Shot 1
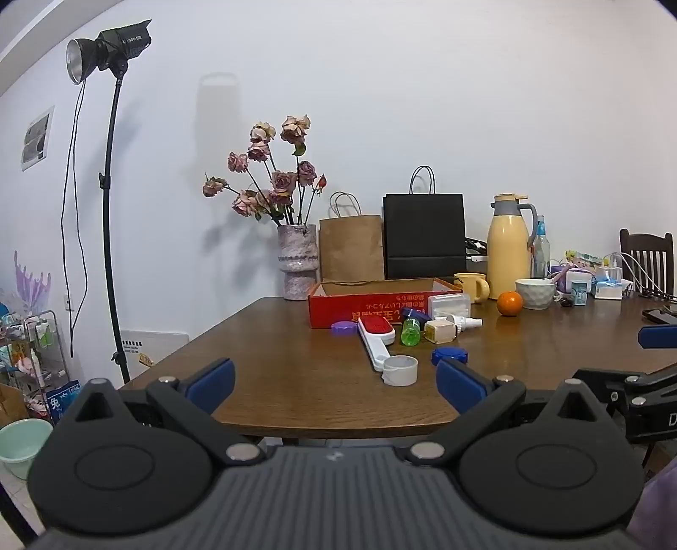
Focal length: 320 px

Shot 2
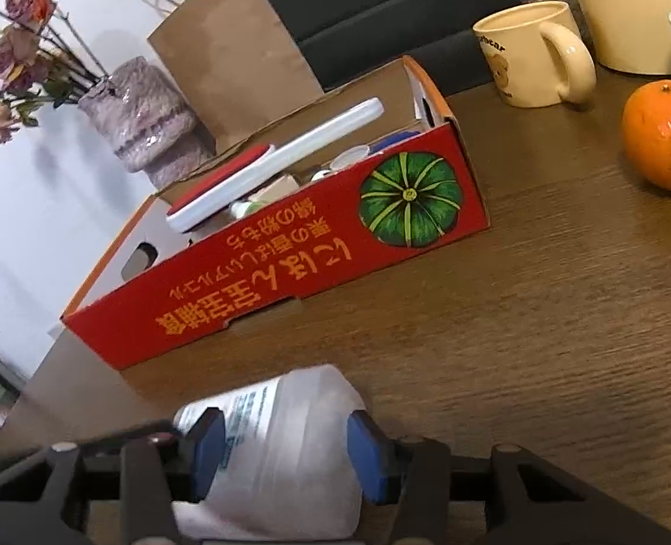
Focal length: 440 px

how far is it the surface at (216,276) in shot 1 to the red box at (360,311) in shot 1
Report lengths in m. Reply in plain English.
approx 0.70 m
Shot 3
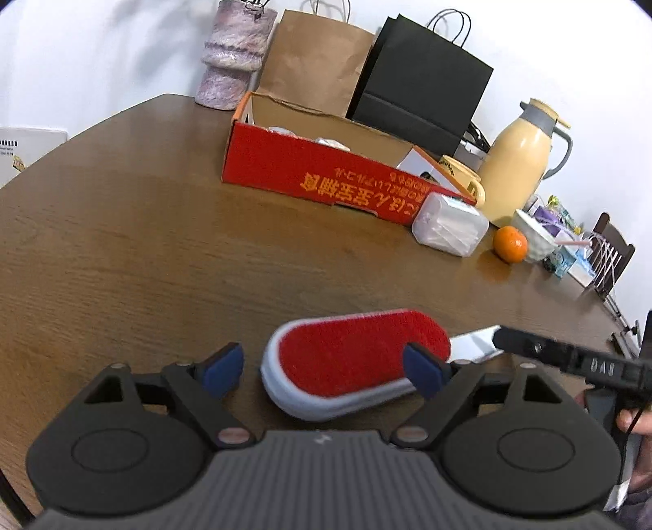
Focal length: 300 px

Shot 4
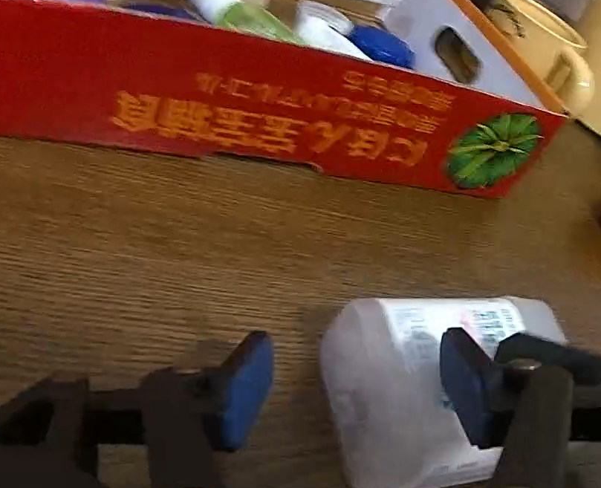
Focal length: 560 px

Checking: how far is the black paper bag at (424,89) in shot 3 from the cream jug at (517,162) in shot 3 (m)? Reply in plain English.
They're about 0.25 m apart.
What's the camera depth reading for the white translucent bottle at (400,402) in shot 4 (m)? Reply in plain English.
About 0.15 m from the camera.
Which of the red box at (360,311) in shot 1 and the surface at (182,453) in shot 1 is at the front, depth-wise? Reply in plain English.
That's the surface at (182,453) in shot 1.
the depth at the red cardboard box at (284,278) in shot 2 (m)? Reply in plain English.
Somewhere near 0.28 m.
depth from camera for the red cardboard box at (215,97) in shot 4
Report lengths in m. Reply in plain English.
About 0.22 m from the camera.
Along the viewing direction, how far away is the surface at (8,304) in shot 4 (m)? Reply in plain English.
Somewhere near 0.17 m.
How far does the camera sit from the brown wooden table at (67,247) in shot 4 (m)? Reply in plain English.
Around 0.19 m.
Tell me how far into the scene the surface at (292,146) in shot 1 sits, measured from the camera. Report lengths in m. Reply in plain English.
Somewhere near 1.04 m.
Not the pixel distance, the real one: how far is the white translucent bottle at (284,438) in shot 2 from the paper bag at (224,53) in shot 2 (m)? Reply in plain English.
0.54 m
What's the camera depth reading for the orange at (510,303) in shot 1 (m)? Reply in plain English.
Close to 0.64 m.
